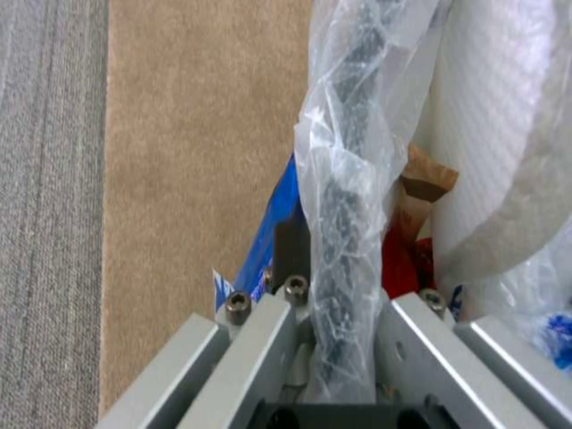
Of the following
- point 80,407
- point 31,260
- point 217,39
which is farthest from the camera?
point 217,39

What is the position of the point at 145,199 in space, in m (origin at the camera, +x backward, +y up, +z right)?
(-0.463, 0.019, -0.223)

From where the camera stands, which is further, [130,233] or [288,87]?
[288,87]

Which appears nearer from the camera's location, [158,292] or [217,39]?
[158,292]

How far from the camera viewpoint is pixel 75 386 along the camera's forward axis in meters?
0.384

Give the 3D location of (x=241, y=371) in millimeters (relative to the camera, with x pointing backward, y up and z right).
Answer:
(-69, -28, -10)

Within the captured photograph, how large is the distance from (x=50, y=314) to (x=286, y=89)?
46.4 centimetres

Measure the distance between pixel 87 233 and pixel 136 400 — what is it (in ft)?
1.532

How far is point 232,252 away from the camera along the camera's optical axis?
17.65 inches

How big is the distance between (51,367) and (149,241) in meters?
0.174

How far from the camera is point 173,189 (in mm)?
473

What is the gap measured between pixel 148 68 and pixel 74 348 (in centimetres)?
37.4

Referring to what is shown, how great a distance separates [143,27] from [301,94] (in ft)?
1.074

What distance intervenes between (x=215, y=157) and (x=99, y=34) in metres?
0.311

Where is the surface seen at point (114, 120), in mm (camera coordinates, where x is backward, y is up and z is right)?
(-499, 123, -294)

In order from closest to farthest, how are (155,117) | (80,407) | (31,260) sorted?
(80,407) < (31,260) < (155,117)

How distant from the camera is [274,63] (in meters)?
0.571

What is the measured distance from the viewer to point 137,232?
44.7 cm

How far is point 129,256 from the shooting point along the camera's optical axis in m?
0.435

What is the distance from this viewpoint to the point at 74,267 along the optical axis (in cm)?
42.7

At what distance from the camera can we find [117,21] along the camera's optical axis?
567 millimetres

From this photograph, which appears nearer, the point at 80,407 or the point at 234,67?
the point at 80,407

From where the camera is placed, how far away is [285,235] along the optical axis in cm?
12.1
